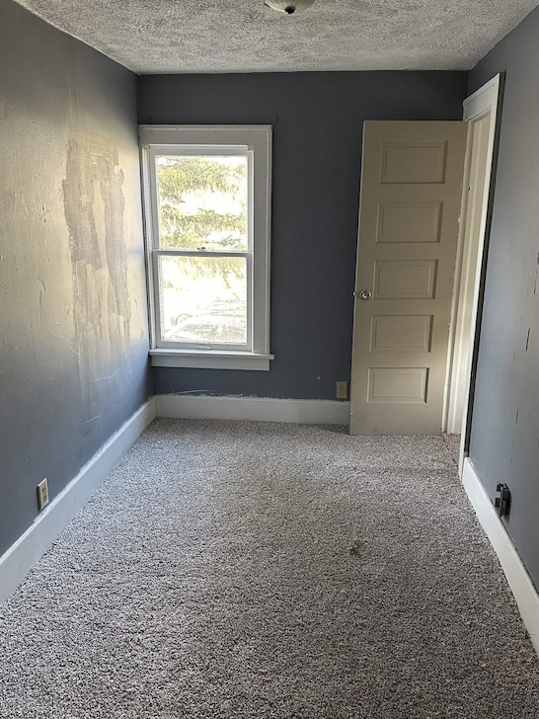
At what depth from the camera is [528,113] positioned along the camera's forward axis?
231 cm

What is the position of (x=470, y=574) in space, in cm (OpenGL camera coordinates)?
(86, -92, -240)

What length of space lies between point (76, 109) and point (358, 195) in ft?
5.93

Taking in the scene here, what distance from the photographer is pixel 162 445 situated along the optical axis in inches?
144

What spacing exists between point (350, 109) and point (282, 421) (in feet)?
7.12

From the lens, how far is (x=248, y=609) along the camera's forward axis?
2193mm

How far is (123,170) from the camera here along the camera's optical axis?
3429 millimetres

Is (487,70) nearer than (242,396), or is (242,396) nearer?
(487,70)

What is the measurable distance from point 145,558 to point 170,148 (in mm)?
2592

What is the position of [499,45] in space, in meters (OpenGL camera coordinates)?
(1.14, 1.56, -2.75)

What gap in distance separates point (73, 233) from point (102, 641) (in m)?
1.81

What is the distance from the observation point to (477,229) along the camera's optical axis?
3.53 m

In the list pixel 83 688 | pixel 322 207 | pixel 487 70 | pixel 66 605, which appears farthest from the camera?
pixel 322 207

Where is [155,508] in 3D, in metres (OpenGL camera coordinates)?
(-0.59, -0.77, -2.93)

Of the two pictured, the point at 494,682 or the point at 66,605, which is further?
the point at 66,605

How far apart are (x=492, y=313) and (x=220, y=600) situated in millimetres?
1830

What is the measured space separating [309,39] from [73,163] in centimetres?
132

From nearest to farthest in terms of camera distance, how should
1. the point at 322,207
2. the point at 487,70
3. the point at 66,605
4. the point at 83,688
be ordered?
1. the point at 83,688
2. the point at 66,605
3. the point at 487,70
4. the point at 322,207

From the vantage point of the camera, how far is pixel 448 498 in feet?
9.96

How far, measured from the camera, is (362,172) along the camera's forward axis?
11.3ft

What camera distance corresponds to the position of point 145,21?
2449mm

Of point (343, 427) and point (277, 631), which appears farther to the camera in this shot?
point (343, 427)

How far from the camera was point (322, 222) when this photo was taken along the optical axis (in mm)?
3728
